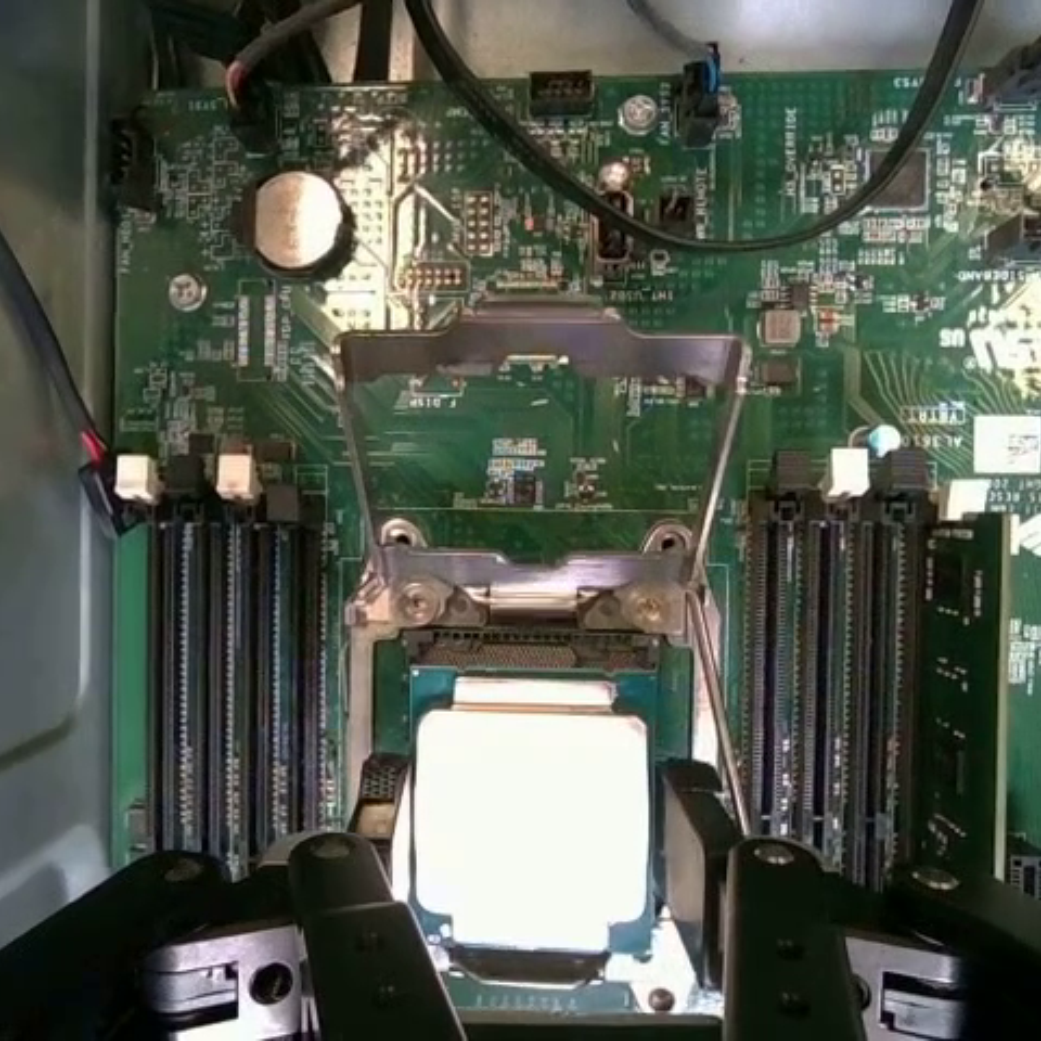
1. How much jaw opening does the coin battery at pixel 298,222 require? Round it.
about 2 centimetres
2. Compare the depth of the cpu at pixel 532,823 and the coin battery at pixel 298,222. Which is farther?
the coin battery
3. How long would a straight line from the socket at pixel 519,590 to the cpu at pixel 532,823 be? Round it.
about 5 centimetres
